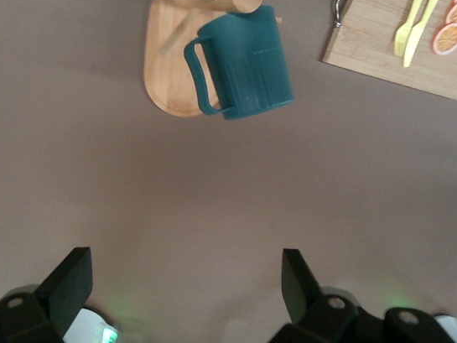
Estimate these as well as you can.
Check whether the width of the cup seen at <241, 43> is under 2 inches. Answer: no
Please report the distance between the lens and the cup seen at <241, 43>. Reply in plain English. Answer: The estimated depth of the cup seen at <241, 43> from the camera is 30.5 centimeters.
